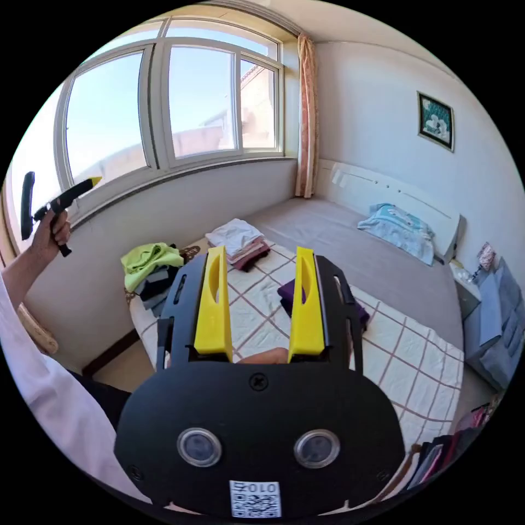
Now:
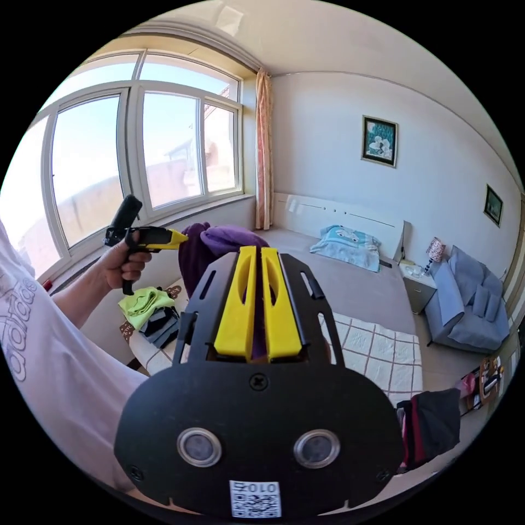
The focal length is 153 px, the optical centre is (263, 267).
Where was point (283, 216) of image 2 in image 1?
[327, 186]
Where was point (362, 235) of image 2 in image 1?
[416, 220]
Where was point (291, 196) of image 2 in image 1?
[337, 164]
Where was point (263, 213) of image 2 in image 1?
[305, 178]
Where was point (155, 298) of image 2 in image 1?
[160, 254]
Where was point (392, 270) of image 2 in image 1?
[444, 268]
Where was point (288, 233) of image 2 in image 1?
[332, 205]
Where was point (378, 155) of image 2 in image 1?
[435, 135]
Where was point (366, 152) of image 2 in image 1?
[422, 129]
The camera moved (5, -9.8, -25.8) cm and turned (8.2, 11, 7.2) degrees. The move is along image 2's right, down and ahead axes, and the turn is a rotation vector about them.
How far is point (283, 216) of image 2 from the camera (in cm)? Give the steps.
Match in image 1: (327, 186)
Lens distortion: too large to triangulate
Estimated depth ≈ 233.9 cm
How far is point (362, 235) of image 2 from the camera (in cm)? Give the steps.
Match in image 1: (416, 220)
Lens distortion: too large to triangulate
Estimated depth ≈ 172.2 cm
